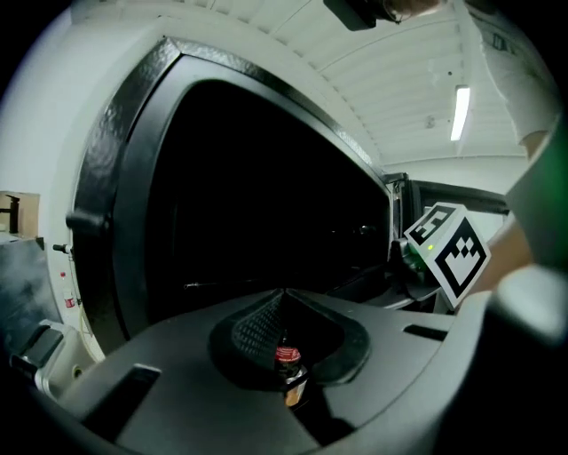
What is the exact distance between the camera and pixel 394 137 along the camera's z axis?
1.753 metres

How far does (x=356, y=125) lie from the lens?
66.51 inches

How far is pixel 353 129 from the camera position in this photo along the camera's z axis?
65.97 inches

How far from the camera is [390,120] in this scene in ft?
4.709

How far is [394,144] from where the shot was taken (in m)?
1.935

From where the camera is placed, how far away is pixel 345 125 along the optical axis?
156.3 centimetres

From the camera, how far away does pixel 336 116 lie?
4.689ft
